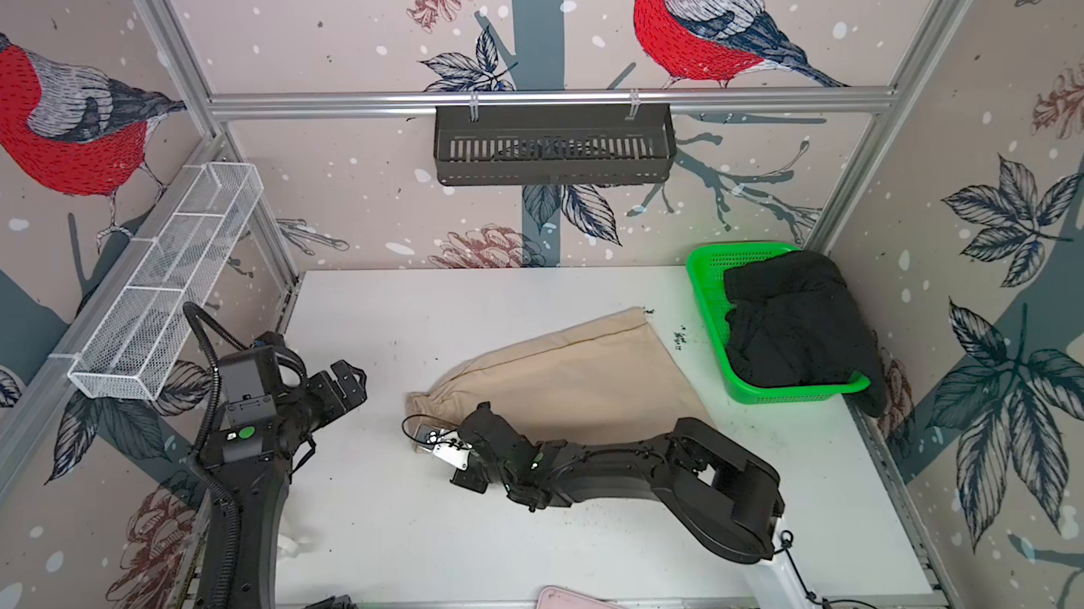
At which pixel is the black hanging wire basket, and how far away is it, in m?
(498, 144), 0.953 m
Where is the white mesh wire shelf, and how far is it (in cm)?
(133, 350), 71.1 cm
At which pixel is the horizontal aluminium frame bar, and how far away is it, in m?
(458, 103), 0.919 m
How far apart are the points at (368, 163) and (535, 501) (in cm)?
72.8
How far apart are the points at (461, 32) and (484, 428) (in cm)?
64.0
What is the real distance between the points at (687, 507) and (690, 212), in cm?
79.0
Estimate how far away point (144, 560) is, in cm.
80.3
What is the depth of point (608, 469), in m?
0.60
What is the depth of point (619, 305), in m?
1.17
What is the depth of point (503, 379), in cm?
101.4
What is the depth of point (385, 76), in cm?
92.0
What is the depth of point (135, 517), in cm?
78.8
